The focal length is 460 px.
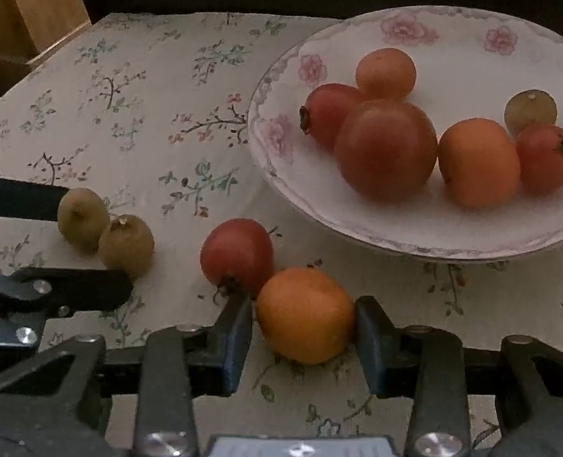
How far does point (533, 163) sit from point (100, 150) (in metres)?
0.24

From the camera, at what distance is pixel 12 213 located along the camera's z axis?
0.20 meters

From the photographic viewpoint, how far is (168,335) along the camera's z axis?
3.79 inches

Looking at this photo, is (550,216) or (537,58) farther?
(537,58)

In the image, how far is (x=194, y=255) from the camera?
0.21 meters

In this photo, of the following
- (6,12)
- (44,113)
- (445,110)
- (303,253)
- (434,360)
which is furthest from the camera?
(6,12)

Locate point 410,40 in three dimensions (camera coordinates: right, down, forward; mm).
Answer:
(76, -110, 251)

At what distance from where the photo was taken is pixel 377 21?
9.86 inches

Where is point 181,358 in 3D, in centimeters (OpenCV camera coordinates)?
(-1.9, 2.5, 8.6)

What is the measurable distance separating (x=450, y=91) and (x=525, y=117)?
0.06m

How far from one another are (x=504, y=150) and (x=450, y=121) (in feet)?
0.21

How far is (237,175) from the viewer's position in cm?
23.4

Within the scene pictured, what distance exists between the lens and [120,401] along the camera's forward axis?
161 mm

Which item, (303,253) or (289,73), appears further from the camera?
(289,73)

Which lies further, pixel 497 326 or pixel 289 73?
pixel 289 73

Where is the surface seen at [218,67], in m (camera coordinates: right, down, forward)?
(-0.044, -0.110, 0.306)

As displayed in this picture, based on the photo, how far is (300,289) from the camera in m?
0.14

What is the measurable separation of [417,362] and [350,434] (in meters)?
0.06

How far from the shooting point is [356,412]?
0.15 meters

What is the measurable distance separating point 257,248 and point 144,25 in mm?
298

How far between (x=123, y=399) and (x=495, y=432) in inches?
5.22

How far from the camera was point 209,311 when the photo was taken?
0.610ft

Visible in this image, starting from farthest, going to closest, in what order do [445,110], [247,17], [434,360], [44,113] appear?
[247,17], [44,113], [445,110], [434,360]
